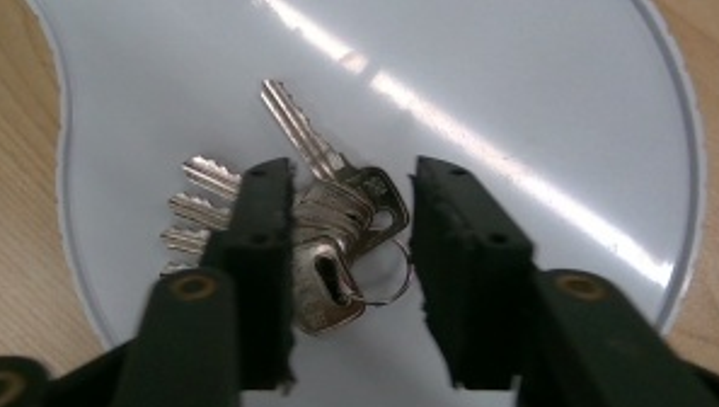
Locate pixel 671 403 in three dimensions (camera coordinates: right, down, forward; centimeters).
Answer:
(3.0, 1.9, 5.5)

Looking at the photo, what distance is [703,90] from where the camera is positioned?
0.495 feet

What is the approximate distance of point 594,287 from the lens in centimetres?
7.4

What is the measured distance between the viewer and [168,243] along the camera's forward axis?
0.14 meters

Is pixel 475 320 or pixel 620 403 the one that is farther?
pixel 475 320

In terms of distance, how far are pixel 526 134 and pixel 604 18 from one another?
3.7cm

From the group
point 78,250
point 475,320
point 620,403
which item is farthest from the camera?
point 78,250

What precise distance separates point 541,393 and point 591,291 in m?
0.01

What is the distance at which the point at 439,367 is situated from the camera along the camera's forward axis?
0.481ft

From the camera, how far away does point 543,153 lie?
14.6cm

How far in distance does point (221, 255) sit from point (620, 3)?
0.423 feet

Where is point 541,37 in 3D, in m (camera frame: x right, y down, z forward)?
(0.049, -0.045, 0.145)

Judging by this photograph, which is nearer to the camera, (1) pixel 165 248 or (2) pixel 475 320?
(2) pixel 475 320

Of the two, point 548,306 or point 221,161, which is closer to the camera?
point 548,306

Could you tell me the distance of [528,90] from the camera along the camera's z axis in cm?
14.5

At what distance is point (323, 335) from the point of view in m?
0.15

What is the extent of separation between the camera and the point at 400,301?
14.6 centimetres

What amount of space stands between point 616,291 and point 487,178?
75 mm

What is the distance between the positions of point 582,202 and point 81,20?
145 millimetres

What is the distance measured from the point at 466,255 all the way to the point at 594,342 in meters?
0.02

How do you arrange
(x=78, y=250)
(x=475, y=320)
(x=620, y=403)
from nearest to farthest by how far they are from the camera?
(x=620, y=403), (x=475, y=320), (x=78, y=250)

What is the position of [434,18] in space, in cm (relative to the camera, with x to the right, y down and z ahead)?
(2.0, -5.1, 14.4)

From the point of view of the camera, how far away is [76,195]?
0.14 meters
